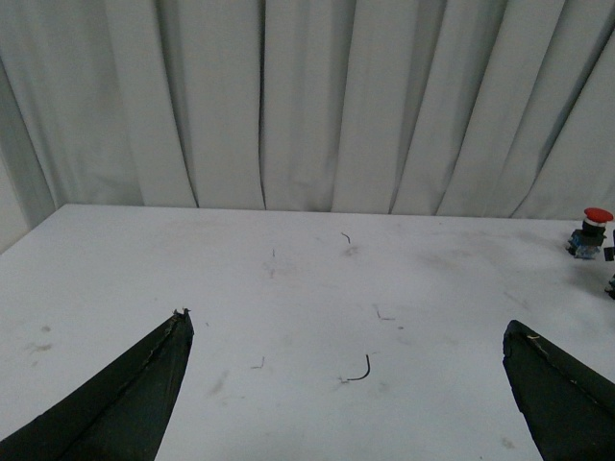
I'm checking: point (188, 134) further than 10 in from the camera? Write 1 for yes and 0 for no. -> 1
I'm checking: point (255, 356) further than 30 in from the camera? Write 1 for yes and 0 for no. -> 0
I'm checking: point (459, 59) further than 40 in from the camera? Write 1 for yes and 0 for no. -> 0
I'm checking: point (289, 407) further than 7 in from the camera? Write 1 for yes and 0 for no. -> 1
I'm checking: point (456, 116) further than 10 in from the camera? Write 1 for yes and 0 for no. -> 1
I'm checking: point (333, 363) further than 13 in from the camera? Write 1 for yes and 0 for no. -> 1
